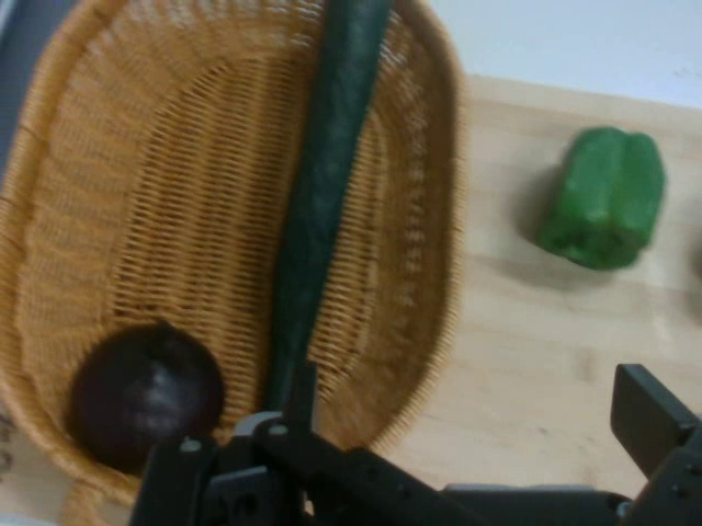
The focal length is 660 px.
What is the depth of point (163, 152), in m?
0.46
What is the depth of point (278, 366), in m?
0.39
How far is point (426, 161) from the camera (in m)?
0.43
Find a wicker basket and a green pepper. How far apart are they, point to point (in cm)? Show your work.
Wicker basket: pixel (66, 164), depth ≈ 42.2 cm
Green pepper: pixel (606, 197), depth ≈ 39.4 cm
Difference in the image plane ≈ 33.1 cm
Depth difference = 42.2 - 39.4 = 2.8 cm
Total distance = √(difference in the image plane² + depth difference²) = √(33.1² + 2.8²) = 33.2 cm
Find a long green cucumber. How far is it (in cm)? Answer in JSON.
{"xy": [324, 186], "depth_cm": 38.2}
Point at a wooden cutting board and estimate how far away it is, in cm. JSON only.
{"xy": [527, 363], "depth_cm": 42.0}
